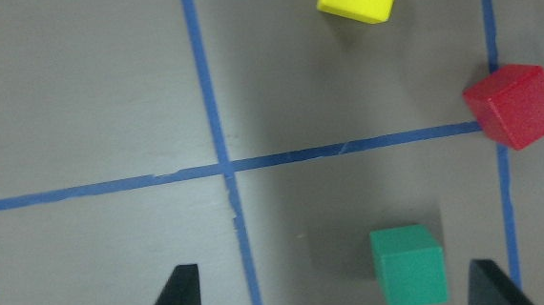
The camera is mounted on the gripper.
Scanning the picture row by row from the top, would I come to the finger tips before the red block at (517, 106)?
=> No.
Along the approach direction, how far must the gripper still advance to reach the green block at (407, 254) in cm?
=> 18.0 cm in the pointing direction.
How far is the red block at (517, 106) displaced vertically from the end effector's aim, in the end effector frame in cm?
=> I'd say 4.3 cm up.
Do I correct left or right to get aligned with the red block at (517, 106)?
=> right
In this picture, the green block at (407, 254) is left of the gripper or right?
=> Looks like right.
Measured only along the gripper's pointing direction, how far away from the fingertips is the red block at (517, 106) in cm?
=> I'd say 17.9 cm.
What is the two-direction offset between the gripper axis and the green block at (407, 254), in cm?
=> You'd move 7.3 cm right and 7.4 cm down.
